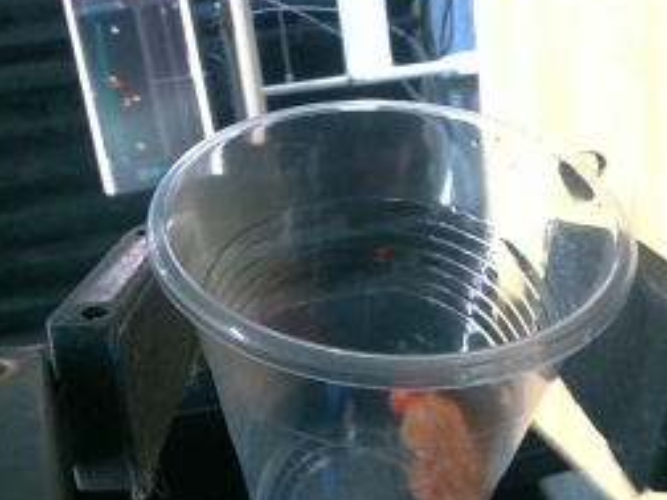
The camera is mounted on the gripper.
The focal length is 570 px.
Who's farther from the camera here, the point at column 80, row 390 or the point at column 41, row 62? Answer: point at column 41, row 62
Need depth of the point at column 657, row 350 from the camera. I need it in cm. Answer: 7.8
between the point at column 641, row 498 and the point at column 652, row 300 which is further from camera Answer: point at column 641, row 498
